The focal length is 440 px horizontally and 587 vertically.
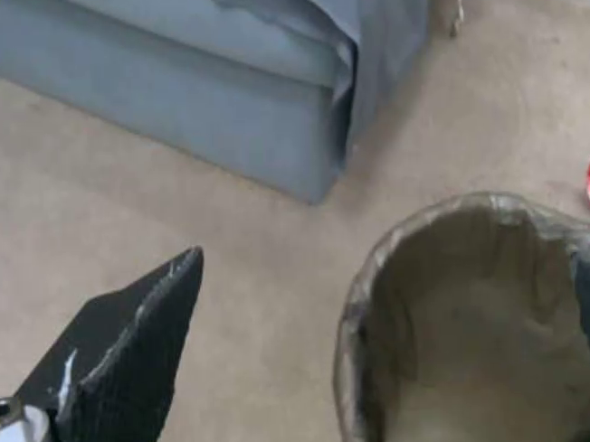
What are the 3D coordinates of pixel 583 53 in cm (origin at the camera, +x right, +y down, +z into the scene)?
(61.8, -26.9, 91.6)

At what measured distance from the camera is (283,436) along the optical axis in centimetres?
50.6

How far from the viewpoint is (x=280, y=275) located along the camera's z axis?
63.5cm

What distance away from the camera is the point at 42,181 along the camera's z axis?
74.9 centimetres

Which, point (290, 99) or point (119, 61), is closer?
point (290, 99)

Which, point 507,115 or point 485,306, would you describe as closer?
point 485,306

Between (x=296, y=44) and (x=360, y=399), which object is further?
(x=296, y=44)

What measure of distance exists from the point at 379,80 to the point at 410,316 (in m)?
0.301

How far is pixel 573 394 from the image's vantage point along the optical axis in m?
0.364

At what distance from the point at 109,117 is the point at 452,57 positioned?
0.663 metres

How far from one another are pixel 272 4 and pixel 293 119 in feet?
0.399

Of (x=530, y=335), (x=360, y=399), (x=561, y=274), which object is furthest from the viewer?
(x=530, y=335)

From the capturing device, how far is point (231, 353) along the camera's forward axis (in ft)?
1.863

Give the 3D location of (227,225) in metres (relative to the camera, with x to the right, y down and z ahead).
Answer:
(-0.098, 0.007, 0.686)

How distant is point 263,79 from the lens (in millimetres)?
592

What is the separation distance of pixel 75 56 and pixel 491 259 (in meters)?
0.692

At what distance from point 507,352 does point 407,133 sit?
0.449 m

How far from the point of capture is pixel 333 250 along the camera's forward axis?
0.655m

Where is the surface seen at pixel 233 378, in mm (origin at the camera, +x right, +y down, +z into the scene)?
(-73, 146, 548)

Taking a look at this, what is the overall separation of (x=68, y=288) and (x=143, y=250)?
102 mm

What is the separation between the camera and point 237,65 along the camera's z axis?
604 mm

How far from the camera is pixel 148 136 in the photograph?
78.9cm

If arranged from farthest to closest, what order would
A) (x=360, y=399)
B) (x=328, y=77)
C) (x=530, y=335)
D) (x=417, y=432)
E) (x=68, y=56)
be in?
(x=68, y=56) → (x=328, y=77) → (x=417, y=432) → (x=530, y=335) → (x=360, y=399)
